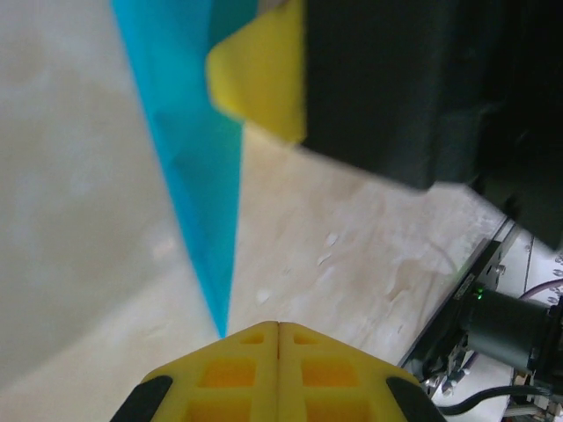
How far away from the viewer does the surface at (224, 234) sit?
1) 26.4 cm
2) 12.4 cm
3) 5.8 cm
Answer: 2) 12.4 cm
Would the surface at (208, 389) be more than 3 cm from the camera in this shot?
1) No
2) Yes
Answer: 2) Yes
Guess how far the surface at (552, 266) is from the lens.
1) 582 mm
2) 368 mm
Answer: 1) 582 mm
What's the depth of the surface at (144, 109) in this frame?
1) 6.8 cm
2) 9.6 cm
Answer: 2) 9.6 cm
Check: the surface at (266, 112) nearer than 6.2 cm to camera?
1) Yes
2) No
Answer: 2) No
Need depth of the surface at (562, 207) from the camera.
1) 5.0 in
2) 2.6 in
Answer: 2) 2.6 in
